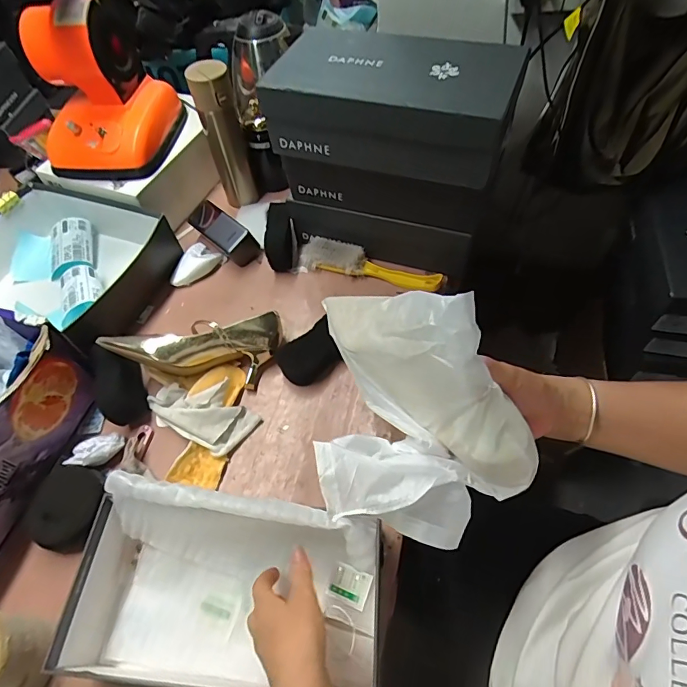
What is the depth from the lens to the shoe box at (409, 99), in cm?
57.7
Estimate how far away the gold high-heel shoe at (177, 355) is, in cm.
61.3
